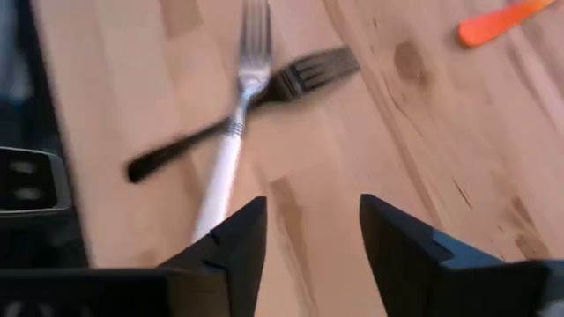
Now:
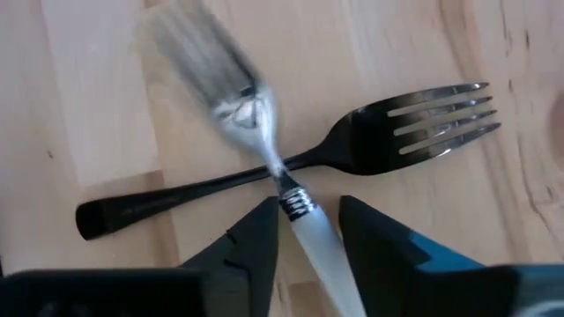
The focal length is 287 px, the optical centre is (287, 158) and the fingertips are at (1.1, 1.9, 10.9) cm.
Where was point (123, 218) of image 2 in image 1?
[154, 163]
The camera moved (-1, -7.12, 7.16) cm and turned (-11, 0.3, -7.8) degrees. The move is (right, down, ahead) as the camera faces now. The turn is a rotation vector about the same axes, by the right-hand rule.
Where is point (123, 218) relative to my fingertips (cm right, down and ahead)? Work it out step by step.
In image 1: (154, 163)
Lens distortion: small
Corrected for the turn = (154, 163) rotated by (11, -0.3, 7.8) degrees = (154, 89)
Parallax in y = 89 − 218 = -129 px
Pixels from centre = 89 − 158 = -69 px
Depth = (focal length × move down − pixels from centre × move ahead) / parallax = (287 × (-7.12) − (-69) × 7.16) / (-129) = (-2043.44 − (-494.04)) / (-129) = -1549.4 / (-129) = 12.0 cm
Right of the camera = (x − centre x) × depth / focal length = (123 − 287) × 12.0 / 287 = -6.9 cm
Down from the camera = (y − centre y) × depth / focal length = (218 − 158) × 12.0 / 287 = 2.5 cm
From the fingertips = (right, down, depth) − fingertips = (-6.9, 2.5, 12.0) − (1.1, 1.9, 10.9) = (-8.0, 0.6, 1.1) cm
Between the fingers? no
